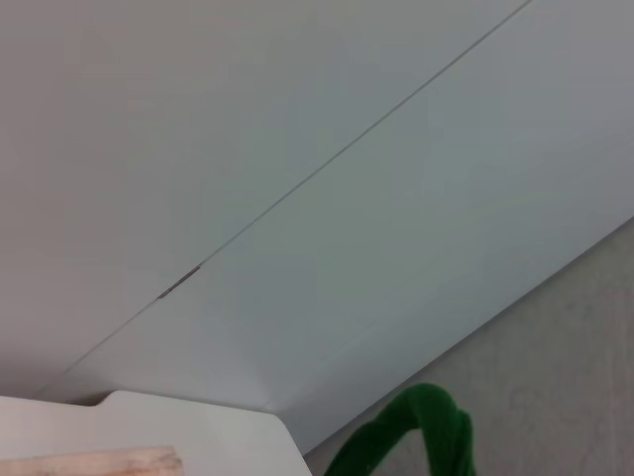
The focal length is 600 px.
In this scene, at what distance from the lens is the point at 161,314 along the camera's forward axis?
531 mm

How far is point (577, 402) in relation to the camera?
1048mm

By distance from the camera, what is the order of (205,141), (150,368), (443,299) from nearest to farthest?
1. (205,141)
2. (150,368)
3. (443,299)

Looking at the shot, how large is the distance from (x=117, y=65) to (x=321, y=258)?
1.008 feet

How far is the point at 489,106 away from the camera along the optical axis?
546 mm

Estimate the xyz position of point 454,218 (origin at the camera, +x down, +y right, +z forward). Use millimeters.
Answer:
(-25, 161, 677)

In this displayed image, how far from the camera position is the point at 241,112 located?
15.83 inches

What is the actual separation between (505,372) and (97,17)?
38.75 inches

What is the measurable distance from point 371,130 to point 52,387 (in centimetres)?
35.2

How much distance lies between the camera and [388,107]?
1.556 feet

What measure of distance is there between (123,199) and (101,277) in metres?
0.08

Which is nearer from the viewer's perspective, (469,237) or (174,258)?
(174,258)

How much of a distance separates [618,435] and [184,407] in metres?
0.75

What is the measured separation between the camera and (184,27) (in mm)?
337

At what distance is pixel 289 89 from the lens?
1.338 feet

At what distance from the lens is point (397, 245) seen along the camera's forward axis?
2.157 feet

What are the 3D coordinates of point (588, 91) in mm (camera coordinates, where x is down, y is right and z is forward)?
(-151, 282, 617)

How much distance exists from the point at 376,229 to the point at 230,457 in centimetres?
30.8

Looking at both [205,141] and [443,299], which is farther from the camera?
[443,299]

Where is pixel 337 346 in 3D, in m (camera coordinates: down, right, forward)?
(0.137, 0.035, 0.782)

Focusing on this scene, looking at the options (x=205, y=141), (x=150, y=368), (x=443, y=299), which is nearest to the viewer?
(x=205, y=141)

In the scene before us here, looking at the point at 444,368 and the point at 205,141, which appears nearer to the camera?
the point at 205,141

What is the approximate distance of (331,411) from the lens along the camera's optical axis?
0.97 meters
